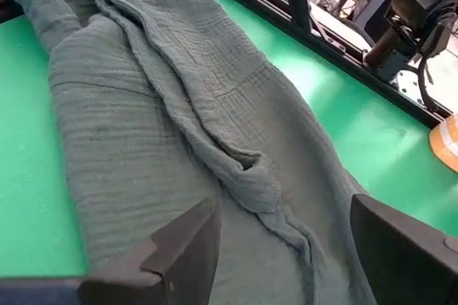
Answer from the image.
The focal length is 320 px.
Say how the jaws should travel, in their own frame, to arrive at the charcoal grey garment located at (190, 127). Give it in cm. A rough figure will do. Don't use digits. left five centimetres; up zero centimetres; forward twelve centimetres
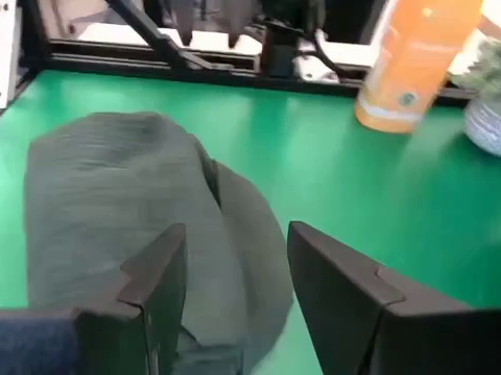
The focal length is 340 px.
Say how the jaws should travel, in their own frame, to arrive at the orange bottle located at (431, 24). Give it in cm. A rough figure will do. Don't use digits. right twenty-two centimetres; up nine centimetres; forward twenty-eight centimetres
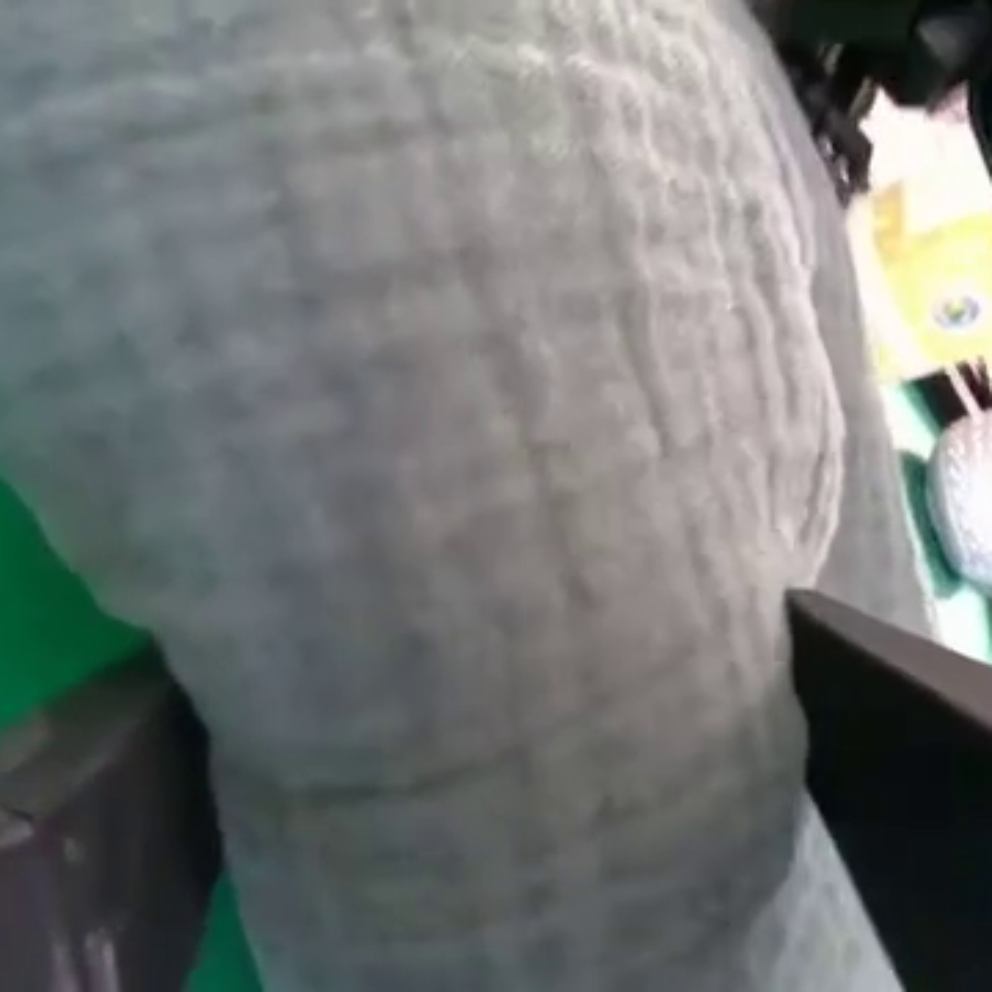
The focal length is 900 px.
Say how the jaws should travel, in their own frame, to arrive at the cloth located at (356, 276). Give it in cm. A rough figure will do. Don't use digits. left two centimetres; up five centimetres; back two centimetres
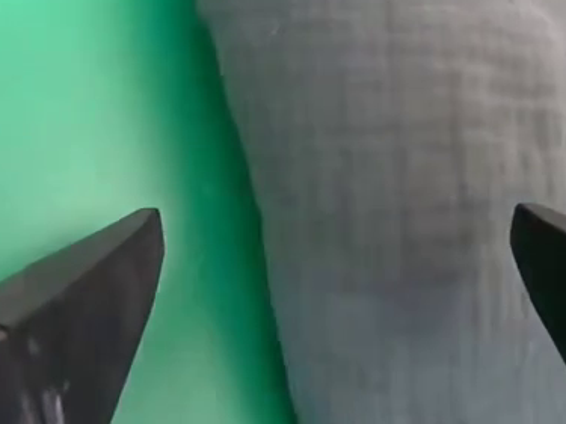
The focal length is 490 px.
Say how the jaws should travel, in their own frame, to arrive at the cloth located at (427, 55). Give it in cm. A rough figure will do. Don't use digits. right two centimetres; up four centimetres; forward two centimetres
